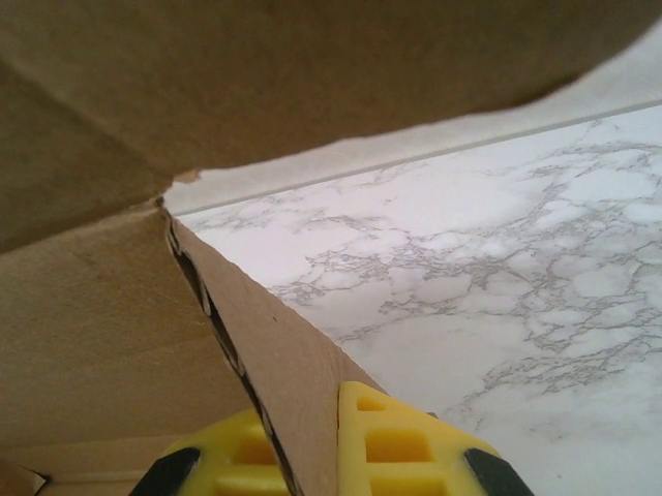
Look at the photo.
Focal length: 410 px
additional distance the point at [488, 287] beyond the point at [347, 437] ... 20 centimetres
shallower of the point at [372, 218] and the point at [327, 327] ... the point at [327, 327]
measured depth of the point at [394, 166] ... 43 centimetres
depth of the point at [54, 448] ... 22 centimetres
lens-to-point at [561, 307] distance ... 24 centimetres
